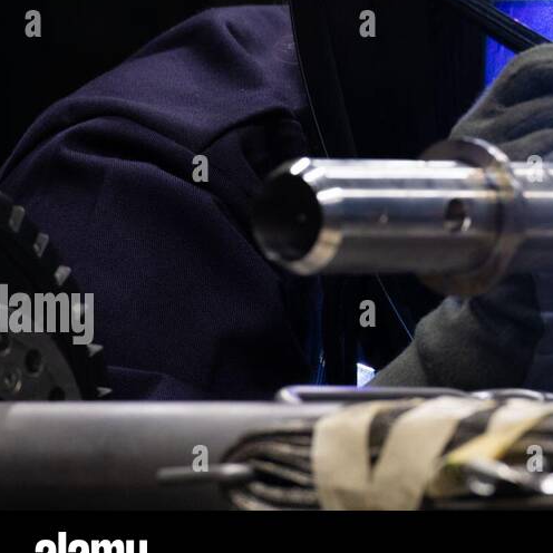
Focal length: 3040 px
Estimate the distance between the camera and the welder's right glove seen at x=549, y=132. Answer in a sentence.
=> That's 1.41 meters.
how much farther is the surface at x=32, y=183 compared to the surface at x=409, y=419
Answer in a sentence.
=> The surface at x=32, y=183 is 0.62 meters farther back.
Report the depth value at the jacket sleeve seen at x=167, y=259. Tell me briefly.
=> 1.70 meters from the camera.
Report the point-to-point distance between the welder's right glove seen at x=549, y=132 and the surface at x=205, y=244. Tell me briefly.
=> About 0.38 meters, straight-line.
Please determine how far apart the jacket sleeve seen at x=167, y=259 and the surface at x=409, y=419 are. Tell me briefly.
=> Best guess: 0.60 meters.
